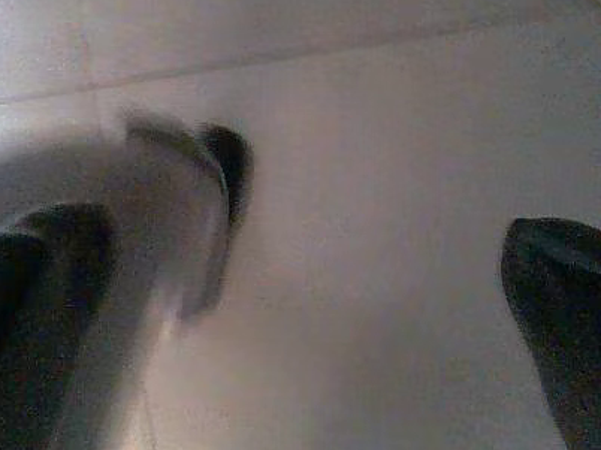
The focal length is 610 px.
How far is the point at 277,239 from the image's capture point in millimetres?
600

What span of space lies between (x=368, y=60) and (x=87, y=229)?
513 millimetres

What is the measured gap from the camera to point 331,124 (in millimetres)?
581

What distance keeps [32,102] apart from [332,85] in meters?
0.289

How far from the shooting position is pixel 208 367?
0.622 meters

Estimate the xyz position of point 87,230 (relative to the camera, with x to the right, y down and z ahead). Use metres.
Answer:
(-0.033, 0.001, 0.092)

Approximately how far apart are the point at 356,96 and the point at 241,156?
0.124 metres

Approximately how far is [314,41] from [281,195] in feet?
0.493

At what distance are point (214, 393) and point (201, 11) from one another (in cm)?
38.1

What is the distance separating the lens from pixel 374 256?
60.8 centimetres

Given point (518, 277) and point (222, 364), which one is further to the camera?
point (222, 364)

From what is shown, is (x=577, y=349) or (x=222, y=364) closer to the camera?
(x=577, y=349)

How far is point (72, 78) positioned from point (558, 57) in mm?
462

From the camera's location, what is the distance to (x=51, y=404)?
0.081 meters

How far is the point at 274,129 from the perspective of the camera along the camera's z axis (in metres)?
0.578

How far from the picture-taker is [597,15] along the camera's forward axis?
57.6cm

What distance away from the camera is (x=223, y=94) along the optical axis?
1.865 ft

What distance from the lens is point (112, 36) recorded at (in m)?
0.554

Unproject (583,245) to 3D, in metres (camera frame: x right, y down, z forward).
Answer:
(0.038, 0.003, 0.084)

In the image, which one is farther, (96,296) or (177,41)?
(177,41)

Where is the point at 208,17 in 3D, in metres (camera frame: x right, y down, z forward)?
(-0.087, -0.197, 0.556)
